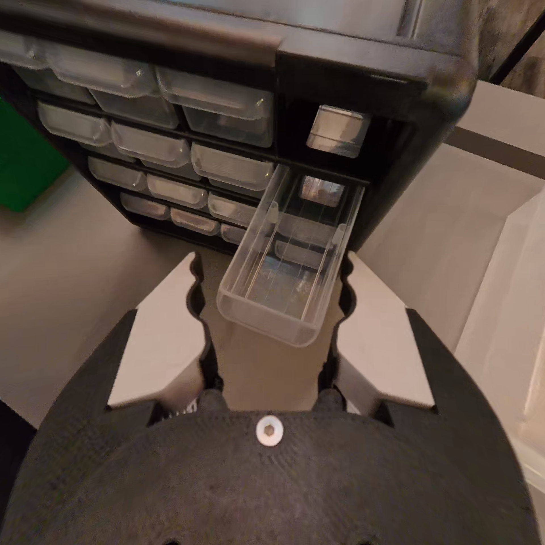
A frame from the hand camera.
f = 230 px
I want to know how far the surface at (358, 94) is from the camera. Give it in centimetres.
roughly 8.2 cm

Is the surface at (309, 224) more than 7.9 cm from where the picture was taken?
yes

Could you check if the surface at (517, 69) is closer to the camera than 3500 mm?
yes

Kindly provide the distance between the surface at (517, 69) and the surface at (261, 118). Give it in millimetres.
roughly 2488 mm

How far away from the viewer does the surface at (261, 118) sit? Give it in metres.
roughly 0.110 m

